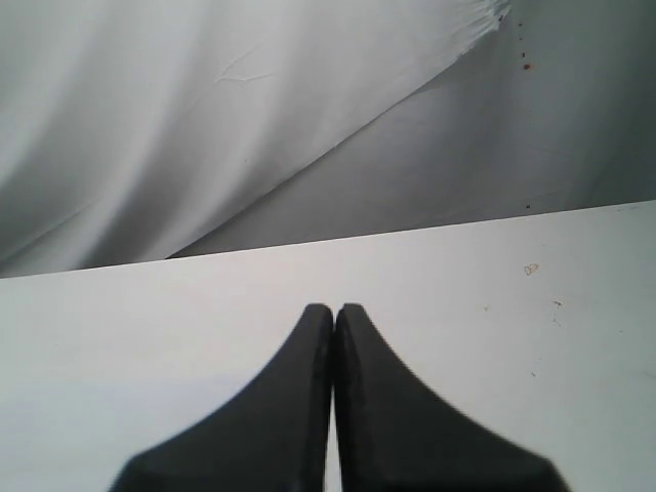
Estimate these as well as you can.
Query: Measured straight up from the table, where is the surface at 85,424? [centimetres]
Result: It's 0.0 cm up.
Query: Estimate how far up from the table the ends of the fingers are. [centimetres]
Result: I'd estimate 21.7 cm.
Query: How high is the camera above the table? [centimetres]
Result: The camera is at 29.4 cm.
